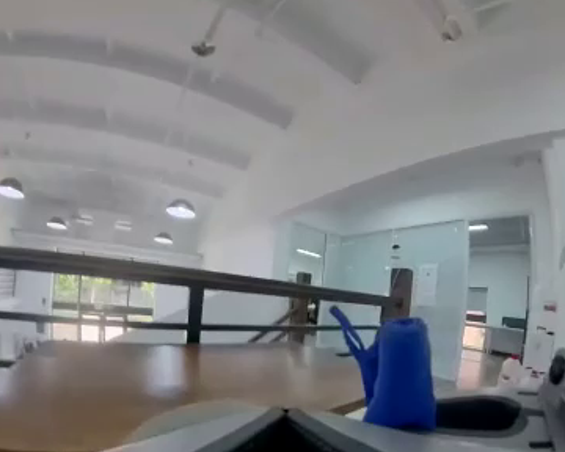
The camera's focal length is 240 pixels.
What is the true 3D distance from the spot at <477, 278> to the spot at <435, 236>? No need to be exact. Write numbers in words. three hundred twenty-three centimetres
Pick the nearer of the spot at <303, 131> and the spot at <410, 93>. the spot at <410, 93>
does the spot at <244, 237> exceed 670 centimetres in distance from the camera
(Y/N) N
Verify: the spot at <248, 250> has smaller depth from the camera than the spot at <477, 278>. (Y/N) Y
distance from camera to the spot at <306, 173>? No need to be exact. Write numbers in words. three hundred twenty-one centimetres
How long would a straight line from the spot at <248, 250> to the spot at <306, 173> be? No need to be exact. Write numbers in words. one hundred eighty-seven centimetres
